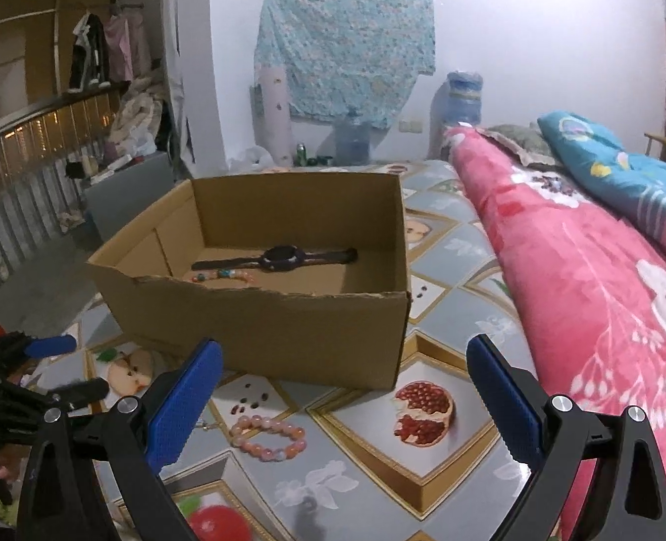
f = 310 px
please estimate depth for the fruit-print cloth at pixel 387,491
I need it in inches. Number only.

6.8

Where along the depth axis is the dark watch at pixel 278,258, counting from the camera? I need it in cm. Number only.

38.8

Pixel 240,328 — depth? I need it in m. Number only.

0.226

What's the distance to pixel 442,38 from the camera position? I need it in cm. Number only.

152.9

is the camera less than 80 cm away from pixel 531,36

no

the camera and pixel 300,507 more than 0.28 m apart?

no

